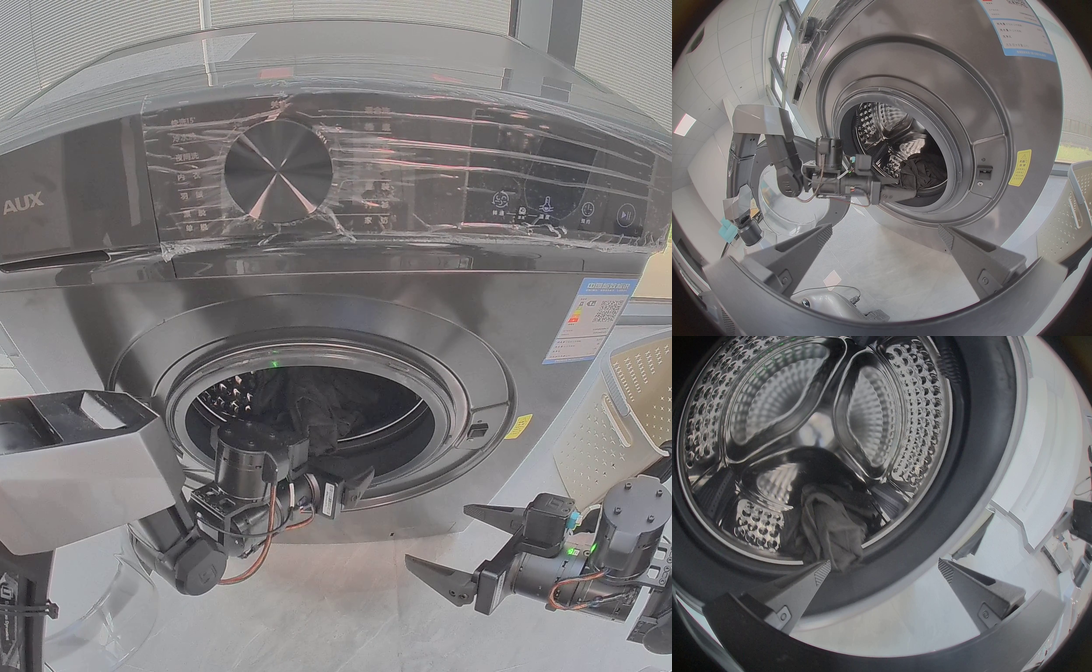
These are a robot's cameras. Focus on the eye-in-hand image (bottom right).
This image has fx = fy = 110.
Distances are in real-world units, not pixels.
What is the direct line distance between the spot at pixel (883, 589) and the spot at pixel (868, 483)? -> Around 0.313 m
Where along the depth axis is the spot at pixel (891, 455), counting from the camera? -> Around 0.354 m
Depth reading at the spot at pixel (871, 479)? -> Around 0.374 m
distance camera the spot at pixel (868, 483) -> Around 0.378 m
If I'm looking through this camera, how far away is the spot at pixel (883, 589)? -> Around 0.128 m
